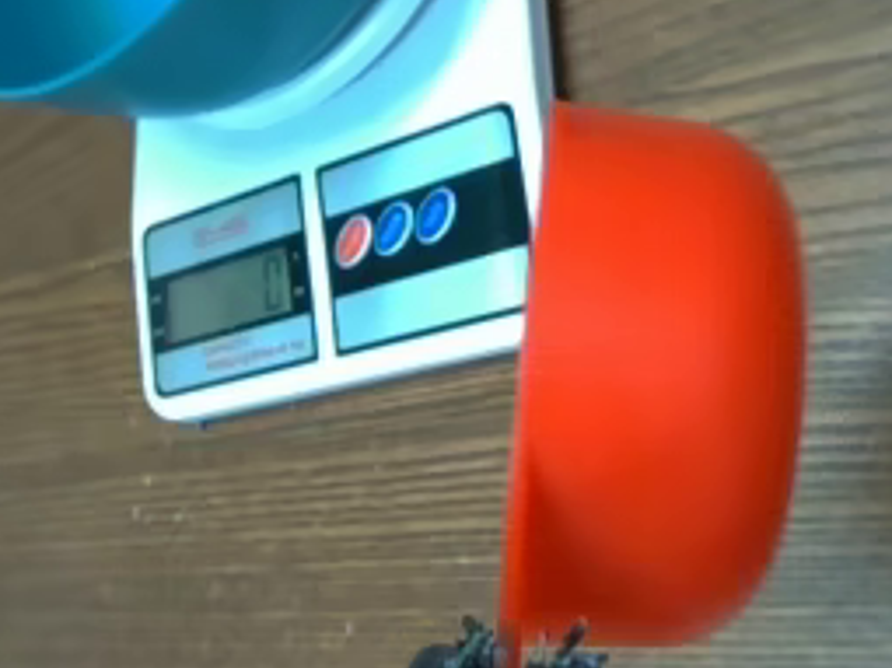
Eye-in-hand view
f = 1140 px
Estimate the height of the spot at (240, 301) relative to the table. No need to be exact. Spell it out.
Two centimetres

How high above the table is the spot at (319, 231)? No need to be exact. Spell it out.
Two centimetres

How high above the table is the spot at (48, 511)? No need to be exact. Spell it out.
Zero centimetres

